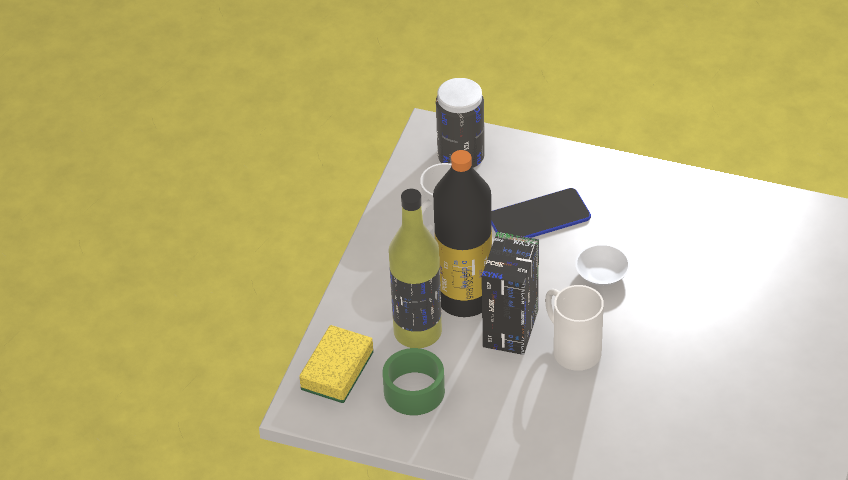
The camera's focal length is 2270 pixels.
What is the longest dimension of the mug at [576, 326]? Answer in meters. 0.13
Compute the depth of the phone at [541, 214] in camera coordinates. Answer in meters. 3.71
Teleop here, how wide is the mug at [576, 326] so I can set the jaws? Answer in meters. 0.08
